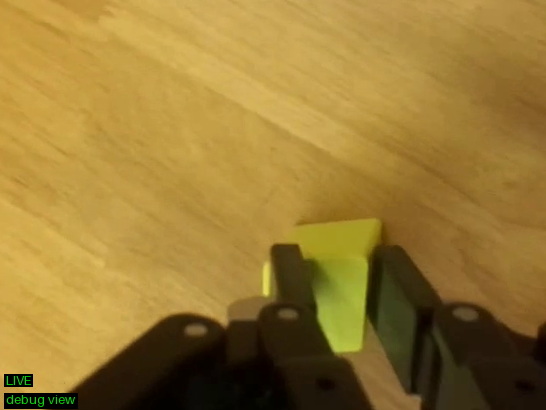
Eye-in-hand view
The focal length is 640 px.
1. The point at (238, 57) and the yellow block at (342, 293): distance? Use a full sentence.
distance from the point at (238, 57) to the yellow block at (342, 293) is roughly 7.9 cm
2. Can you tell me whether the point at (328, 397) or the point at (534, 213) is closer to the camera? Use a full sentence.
In the comparison between the point at (328, 397) and the point at (534, 213), the closer to the camera is the point at (328, 397).
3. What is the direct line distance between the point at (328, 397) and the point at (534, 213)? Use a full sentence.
The point at (328, 397) and the point at (534, 213) sit about 11.7 cm from each other.
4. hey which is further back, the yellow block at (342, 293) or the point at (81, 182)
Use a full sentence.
Depth comparison of the yellow block at (342, 293) and the point at (81, 182): the farther is the point at (81, 182).
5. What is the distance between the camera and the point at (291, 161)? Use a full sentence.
The distance between the lens and the point at (291, 161) is 20.2 cm.
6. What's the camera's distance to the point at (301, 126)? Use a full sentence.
Along the camera's viewing axis, the point at (301, 126) is 19.9 cm out.
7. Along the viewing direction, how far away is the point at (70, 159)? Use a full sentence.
The point at (70, 159) sits 22.4 cm from the camera.
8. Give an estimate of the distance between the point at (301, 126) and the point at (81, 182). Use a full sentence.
The point at (81, 182) lies at a distance from the point at (301, 126) of about 8.3 cm.
